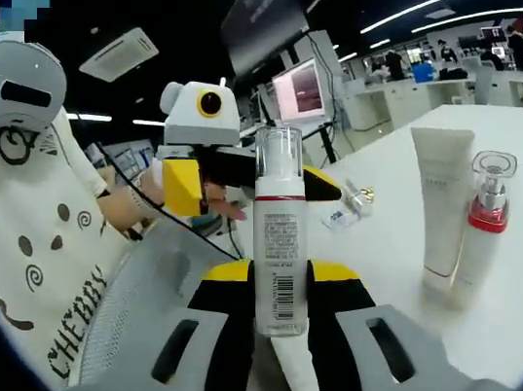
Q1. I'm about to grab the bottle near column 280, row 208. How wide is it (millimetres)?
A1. about 27 mm

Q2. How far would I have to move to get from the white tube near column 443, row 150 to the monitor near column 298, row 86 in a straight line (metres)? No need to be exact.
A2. about 0.74 m

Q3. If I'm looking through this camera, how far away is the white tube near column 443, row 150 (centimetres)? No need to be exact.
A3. about 12 cm

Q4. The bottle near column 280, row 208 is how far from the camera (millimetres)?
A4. about 104 mm

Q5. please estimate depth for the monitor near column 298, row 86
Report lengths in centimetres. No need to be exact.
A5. about 79 cm

